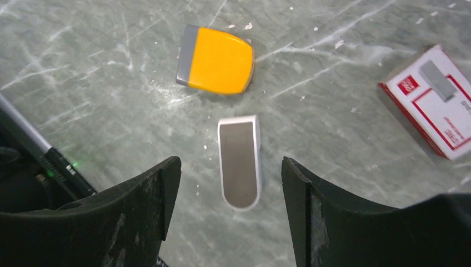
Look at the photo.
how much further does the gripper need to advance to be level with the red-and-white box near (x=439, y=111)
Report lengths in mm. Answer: About 29 millimeters.
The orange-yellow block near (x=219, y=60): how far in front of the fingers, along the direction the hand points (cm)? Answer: About 6.6 centimeters.
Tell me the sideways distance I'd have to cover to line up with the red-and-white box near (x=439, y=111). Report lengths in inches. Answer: 5.3 inches to the right.
